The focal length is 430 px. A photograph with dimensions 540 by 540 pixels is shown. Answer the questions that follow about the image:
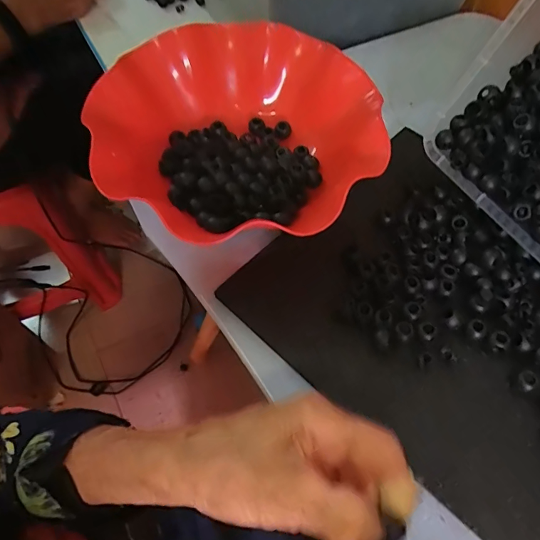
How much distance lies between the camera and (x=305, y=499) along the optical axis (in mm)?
189

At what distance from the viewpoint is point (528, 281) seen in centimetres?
32.0

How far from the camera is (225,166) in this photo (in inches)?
14.15

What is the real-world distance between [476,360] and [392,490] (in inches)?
5.06

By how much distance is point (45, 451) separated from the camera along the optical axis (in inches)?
9.36

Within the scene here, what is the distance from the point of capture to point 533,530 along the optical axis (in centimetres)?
24.6

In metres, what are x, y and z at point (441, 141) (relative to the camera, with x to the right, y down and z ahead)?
(0.135, -0.101, 0.336)

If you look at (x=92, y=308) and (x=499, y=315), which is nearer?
(x=499, y=315)

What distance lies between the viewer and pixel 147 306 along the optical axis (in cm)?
106.4

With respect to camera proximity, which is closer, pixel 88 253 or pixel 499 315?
pixel 499 315

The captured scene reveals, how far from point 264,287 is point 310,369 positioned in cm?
6.9

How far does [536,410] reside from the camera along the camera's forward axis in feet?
0.92

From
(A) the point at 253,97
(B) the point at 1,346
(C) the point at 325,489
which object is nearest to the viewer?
(C) the point at 325,489

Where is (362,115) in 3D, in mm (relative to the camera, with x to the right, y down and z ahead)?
(74, -124, 345)

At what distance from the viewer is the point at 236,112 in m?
0.41

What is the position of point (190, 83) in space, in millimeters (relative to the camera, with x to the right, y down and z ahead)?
(-75, -175, 402)

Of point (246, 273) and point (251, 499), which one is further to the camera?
point (246, 273)

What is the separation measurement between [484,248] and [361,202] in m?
0.10

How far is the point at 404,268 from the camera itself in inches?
12.57

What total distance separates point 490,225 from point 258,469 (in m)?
0.27

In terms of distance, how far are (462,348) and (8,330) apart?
820mm

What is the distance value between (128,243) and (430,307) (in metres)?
0.85

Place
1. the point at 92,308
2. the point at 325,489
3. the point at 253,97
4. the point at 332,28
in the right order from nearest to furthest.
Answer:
the point at 325,489 → the point at 253,97 → the point at 332,28 → the point at 92,308
